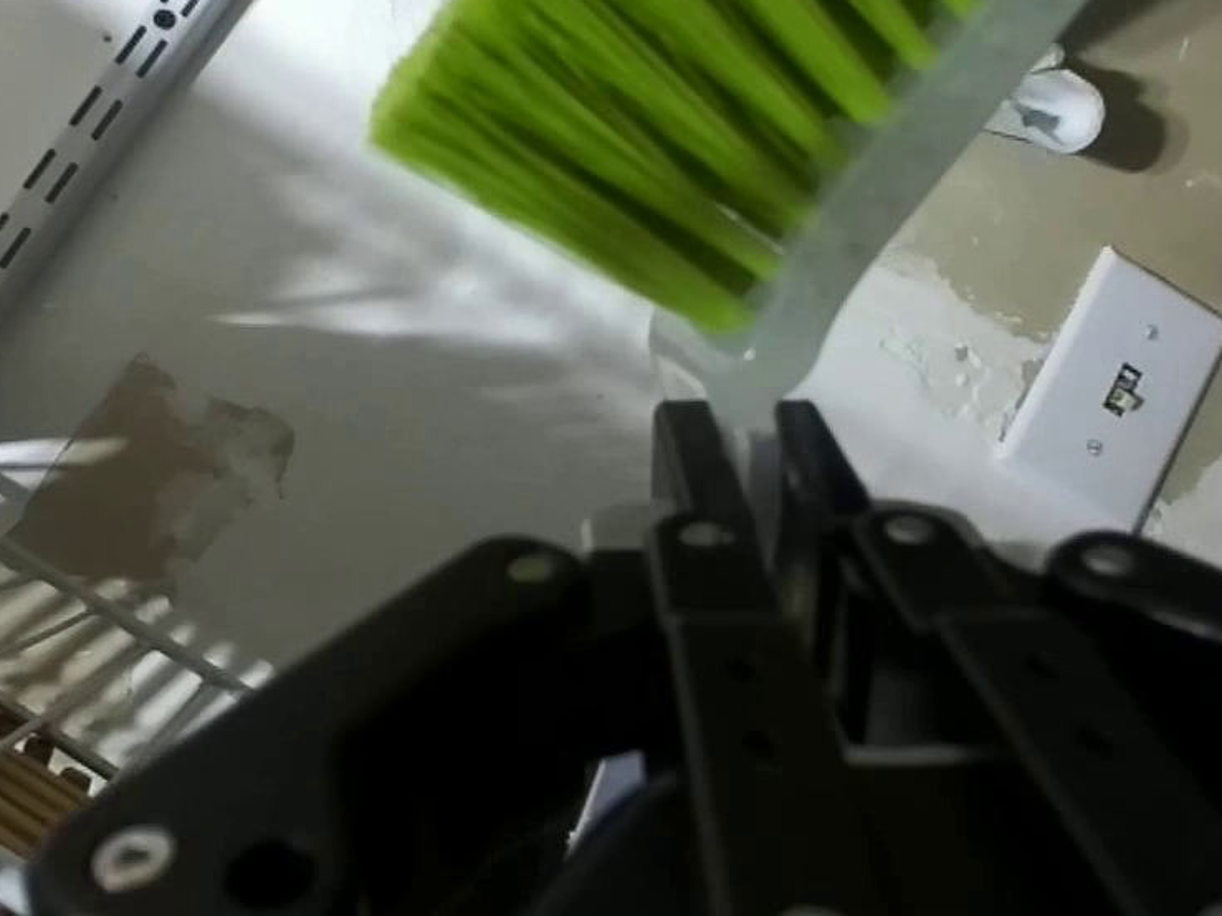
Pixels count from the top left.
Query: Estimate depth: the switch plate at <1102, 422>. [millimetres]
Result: about 533 mm
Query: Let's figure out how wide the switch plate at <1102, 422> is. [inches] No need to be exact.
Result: about 3 in
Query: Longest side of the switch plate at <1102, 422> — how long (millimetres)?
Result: about 111 mm
